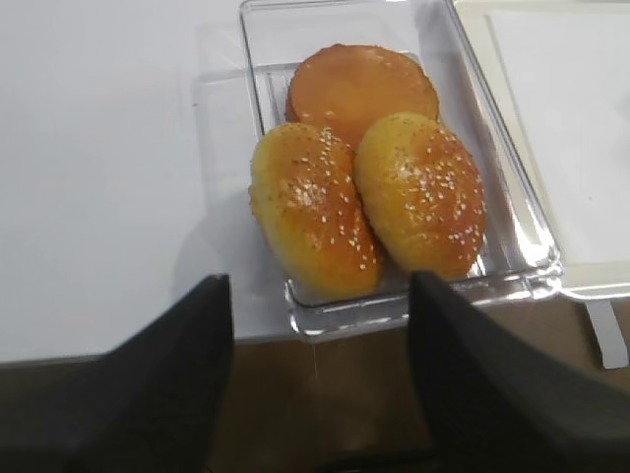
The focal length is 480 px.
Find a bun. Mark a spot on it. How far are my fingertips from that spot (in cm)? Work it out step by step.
Where the fingertips would meet: pixel (320, 325), depth: about 12.1 cm
Bun: pixel (418, 181), depth: about 22.5 cm
Forward = object depth - fingertip depth = 22.5 - 12.1 = 10.4 cm
Right of the fingertips: about 4.7 cm
Down from the fingertips: about -4.3 cm
Total distance = sqrt(forward^2 + right^2 + down^2) = sqrt(10.4^2 + 4.7^2 + (-4.3)^2) = 12.2 cm
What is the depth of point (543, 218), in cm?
29.1
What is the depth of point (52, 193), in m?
0.28
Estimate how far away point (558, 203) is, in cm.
30.4
